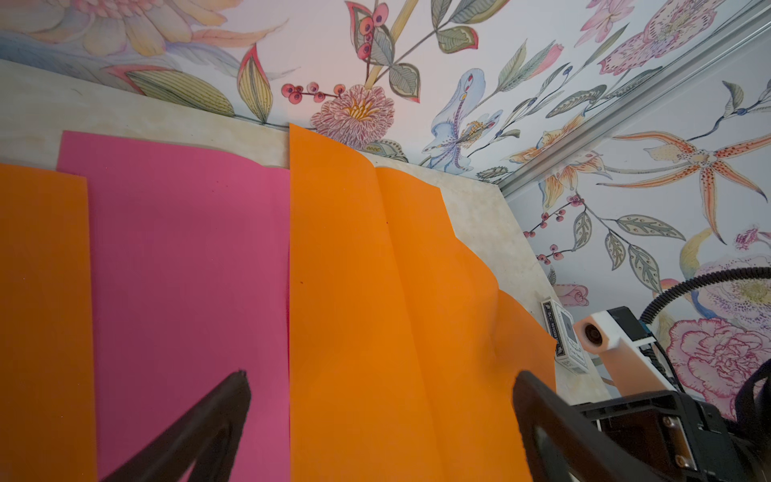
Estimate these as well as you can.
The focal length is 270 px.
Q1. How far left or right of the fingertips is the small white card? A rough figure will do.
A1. right: 11 in

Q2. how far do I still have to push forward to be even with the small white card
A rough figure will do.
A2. ~9 in

